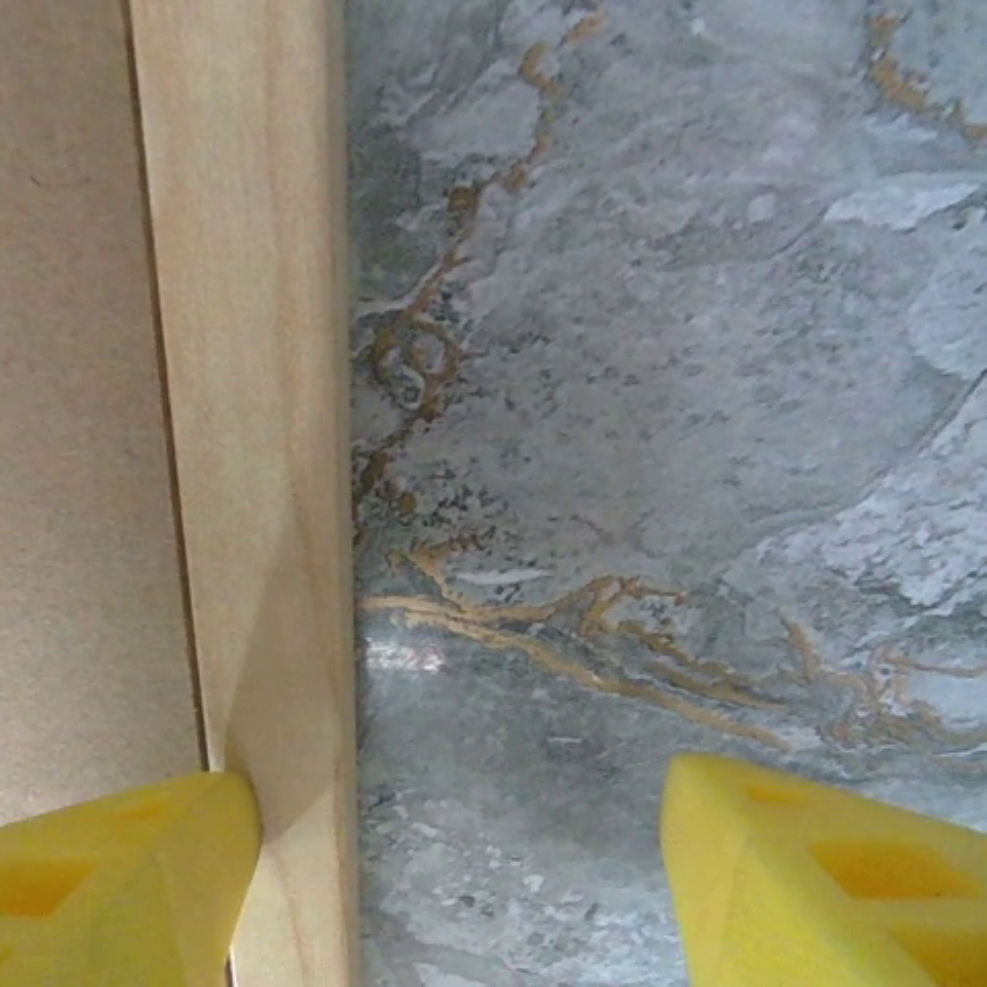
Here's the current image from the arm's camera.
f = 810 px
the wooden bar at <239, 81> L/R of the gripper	Left.
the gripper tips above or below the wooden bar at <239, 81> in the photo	Below.
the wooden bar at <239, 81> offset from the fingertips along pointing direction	9 millimetres.
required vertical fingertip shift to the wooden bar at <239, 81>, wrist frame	Up 75 millimetres.
